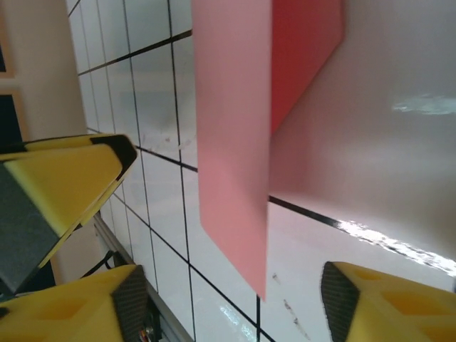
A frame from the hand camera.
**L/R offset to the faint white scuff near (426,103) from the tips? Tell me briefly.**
6.3 cm to the right or so.

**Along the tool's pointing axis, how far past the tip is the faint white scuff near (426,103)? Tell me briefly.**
2.4 cm forward.

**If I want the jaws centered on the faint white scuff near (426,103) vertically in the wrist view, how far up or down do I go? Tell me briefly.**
Just 5.2 cm up.

